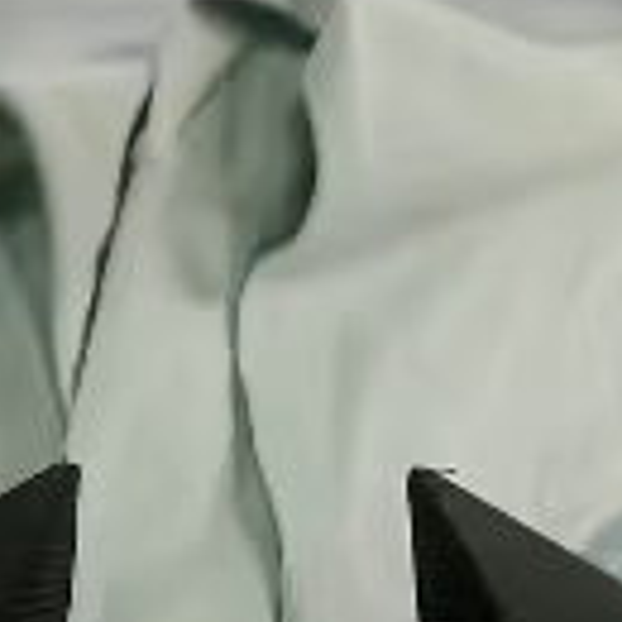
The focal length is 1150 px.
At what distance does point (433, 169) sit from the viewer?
0.299 metres

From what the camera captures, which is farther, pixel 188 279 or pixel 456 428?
pixel 456 428

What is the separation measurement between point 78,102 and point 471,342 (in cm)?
14.5

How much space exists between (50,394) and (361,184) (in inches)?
3.77

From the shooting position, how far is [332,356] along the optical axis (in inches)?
11.24

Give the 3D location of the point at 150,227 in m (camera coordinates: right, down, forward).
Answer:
(-0.033, -0.017, 0.239)

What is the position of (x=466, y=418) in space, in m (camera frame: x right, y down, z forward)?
(0.044, 0.031, 0.330)

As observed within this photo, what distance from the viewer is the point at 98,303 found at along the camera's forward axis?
9.22 inches

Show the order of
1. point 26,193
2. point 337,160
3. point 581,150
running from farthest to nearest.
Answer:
point 581,150
point 337,160
point 26,193

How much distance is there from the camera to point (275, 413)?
27.5 centimetres

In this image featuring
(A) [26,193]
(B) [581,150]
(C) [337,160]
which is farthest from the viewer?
(B) [581,150]

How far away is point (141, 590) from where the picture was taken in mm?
256

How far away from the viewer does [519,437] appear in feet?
1.153

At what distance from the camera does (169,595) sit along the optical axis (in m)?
0.263

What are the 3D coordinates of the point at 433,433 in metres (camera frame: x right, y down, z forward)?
(0.034, 0.034, 0.321)

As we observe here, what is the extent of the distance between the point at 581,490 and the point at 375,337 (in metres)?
0.126

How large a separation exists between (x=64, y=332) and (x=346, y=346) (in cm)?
8.4

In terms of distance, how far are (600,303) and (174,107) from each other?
0.601 ft

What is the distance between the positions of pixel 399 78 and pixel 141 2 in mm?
79

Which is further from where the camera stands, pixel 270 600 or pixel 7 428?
pixel 270 600

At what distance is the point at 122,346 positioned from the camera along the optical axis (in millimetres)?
239

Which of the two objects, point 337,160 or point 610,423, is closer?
point 337,160

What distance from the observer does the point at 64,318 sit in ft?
0.746
